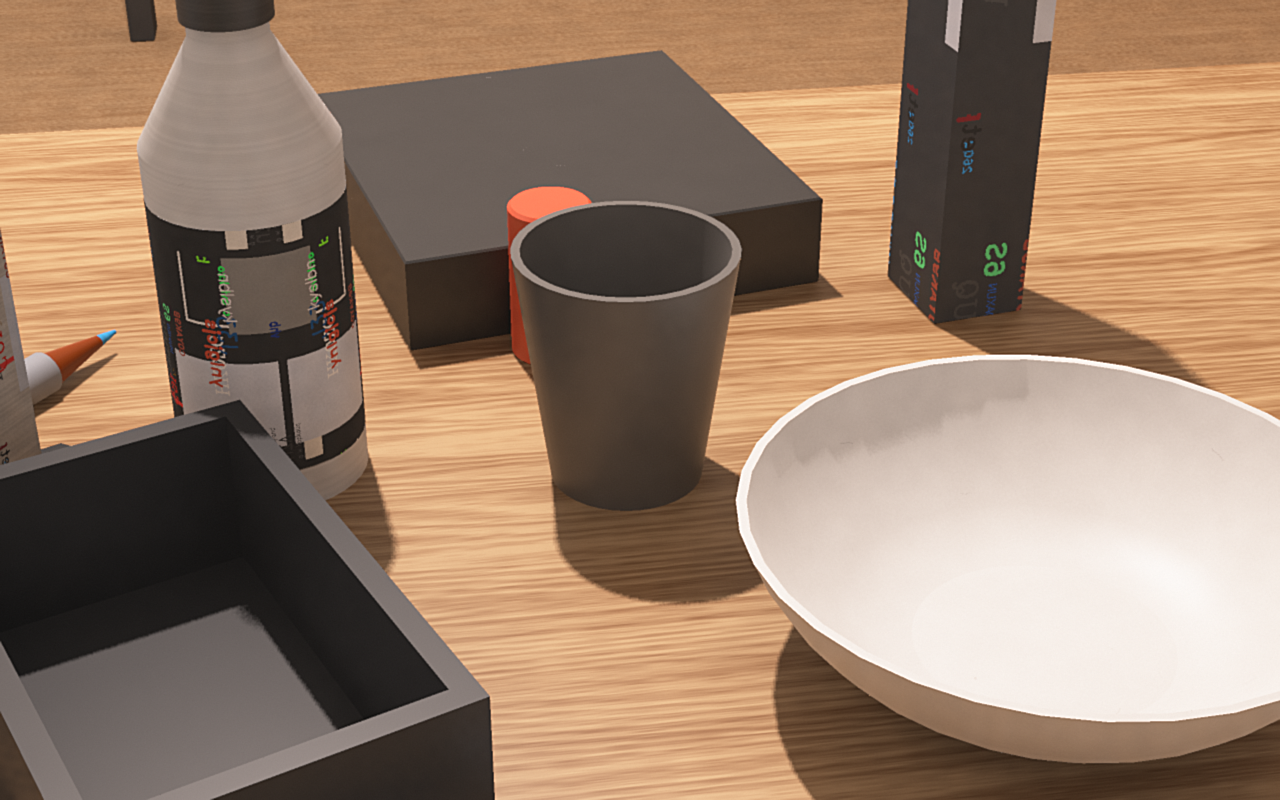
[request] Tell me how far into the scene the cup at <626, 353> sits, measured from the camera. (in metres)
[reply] 0.617
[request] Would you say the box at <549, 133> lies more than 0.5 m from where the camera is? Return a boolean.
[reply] True
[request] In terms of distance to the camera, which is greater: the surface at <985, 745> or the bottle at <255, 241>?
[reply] bottle at <255, 241>
